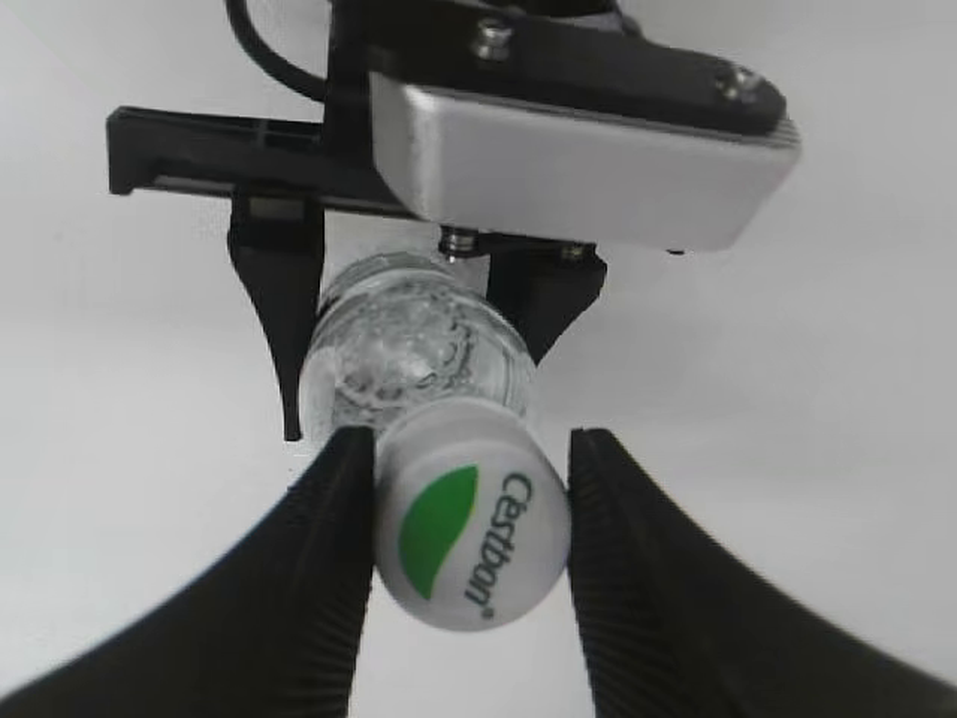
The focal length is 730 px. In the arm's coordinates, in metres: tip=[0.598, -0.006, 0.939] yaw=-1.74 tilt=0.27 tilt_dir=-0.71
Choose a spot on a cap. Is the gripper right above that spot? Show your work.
Cap: at (467, 521)
Spot straight below the gripper: (475, 485)
Gap right in the image ≈ -0.004 m
Gap up in the image ≈ 0.002 m
Image right, in the arm's axes = (cos(yaw), sin(yaw)) = (cos(-1.74), sin(-1.74)) = (-0.168, -0.986)
Image up, in the arm's axes = (-sin(yaw), cos(yaw)) = (0.986, -0.168)
Move = gap right * image right + gap up * image up = -0.004 * (-0.168, -0.986) + 0.002 * (0.986, -0.168) = (0.003, 0.004) m
Goal = tip + move = (0.598, -0.006) + (0.003, 0.004) = (0.601, -0.002) m
Length of the move = sqrt(0.003^2 + 0.004^2) = 0.005 m
Lined up (within 0.02 m)? 0.005 < 0.02, so yes
